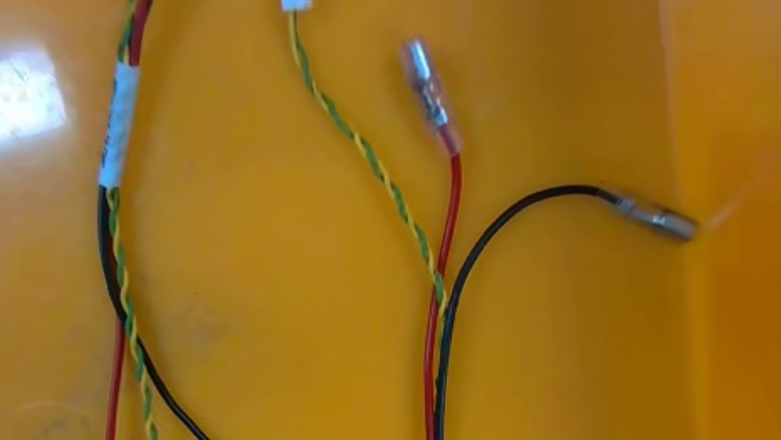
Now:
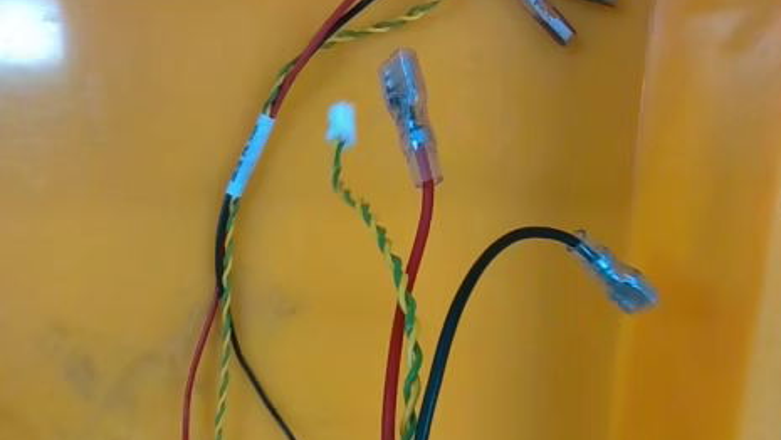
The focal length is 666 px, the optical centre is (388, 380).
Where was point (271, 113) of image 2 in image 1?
[130, 59]
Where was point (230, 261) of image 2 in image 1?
[126, 274]
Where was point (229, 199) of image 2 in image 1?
[104, 191]
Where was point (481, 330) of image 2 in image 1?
[485, 303]
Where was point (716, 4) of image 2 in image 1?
out of view
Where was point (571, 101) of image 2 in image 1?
out of view
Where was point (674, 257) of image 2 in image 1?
[749, 132]
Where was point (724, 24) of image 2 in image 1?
out of view
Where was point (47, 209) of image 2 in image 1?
out of view
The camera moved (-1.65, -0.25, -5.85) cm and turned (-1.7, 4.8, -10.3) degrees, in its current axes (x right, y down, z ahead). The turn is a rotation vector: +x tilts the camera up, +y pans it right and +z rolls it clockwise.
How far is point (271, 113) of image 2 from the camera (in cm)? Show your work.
Same point in image 1: (130, 59)
Lens distortion: small
Without the rotation = (130, 59) rotated by (1.7, -4.8, 10.3) degrees = (127, -25)
Parallax in x = 127 - 271 = -144 px
Pixels from centre = 127 - 388 = -261 px
Depth = (focal length · move right - pixels from centre · move ahead) / parallax = (666 · (-1.65) - (-261) · (-5.85)) / (-144) = (-1098.9 - 1526.85) / (-144) = -2625.75 / (-144) = 18.2 cm
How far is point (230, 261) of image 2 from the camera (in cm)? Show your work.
Same point in image 1: (126, 274)
Lens distortion: small
Without the rotation = (126, 274) rotated by (1.7, -4.8, 10.3) degrees = (84, 197)
Parallax in x = 84 - 230 = -146 px
Pixels from centre = 84 - 388 = -304 px
Depth = (focal length · move right - pixels from centre · move ahead) / parallax = (666 · (-1.65) - (-304) · (-5.85)) / (-146) = (-1098.9 - 1778.4) / (-146) = -2877.3 / (-146) = 19.7 cm
